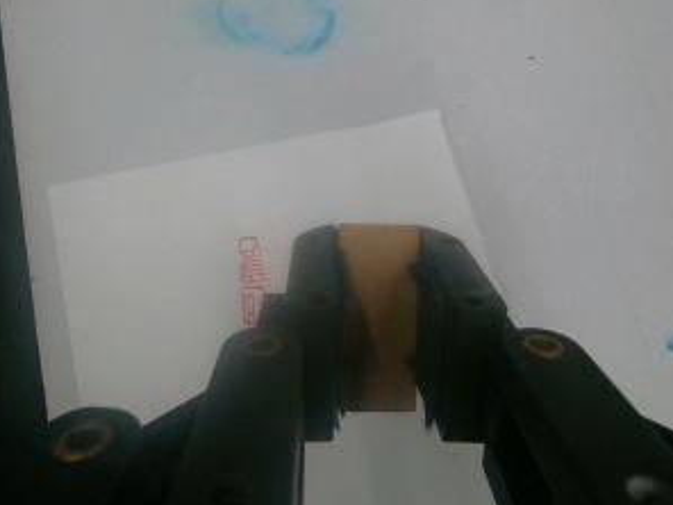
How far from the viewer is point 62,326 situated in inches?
6.42

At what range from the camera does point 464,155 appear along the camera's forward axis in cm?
20.0

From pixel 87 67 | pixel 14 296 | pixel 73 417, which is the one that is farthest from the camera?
pixel 87 67

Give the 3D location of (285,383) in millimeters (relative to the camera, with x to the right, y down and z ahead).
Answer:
(-7, 17, 65)

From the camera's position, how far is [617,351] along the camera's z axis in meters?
0.188

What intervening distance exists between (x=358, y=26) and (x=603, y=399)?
0.189 meters

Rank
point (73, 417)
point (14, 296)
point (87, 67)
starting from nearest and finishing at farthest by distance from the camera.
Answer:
1. point (73, 417)
2. point (14, 296)
3. point (87, 67)

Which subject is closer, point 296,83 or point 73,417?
point 73,417

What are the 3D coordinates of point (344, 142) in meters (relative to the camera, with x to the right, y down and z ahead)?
(0.003, -0.043, 0.194)

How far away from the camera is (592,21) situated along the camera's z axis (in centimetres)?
22.8

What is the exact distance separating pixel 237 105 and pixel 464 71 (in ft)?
0.319

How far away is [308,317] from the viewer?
7.7 cm

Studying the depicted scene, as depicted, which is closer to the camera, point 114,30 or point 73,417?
point 73,417

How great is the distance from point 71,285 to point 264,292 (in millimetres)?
65

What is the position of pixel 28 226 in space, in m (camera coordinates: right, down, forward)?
(-0.107, -0.009, 0.169)

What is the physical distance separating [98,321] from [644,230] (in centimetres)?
21.3

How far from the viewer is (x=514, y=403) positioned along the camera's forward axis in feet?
0.217

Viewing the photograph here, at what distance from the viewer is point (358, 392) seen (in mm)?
100

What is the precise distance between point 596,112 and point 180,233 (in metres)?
0.182

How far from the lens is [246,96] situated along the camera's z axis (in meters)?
0.194

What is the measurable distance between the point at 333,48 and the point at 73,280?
0.134 m

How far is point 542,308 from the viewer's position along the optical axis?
0.188 m

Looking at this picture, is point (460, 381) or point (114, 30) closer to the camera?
point (460, 381)
